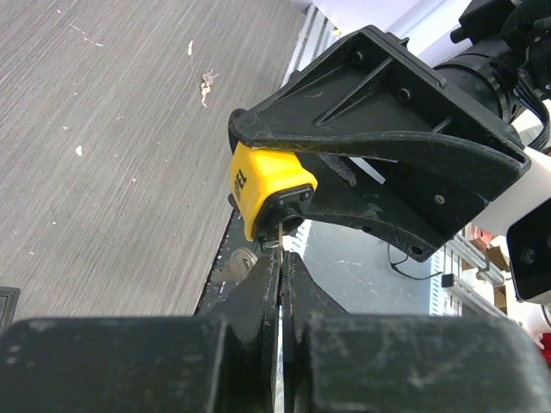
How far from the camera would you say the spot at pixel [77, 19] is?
Somewhere near 44.3cm.

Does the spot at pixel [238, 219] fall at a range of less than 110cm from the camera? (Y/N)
Y.

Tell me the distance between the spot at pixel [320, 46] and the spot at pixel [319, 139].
Just about 66.6cm.

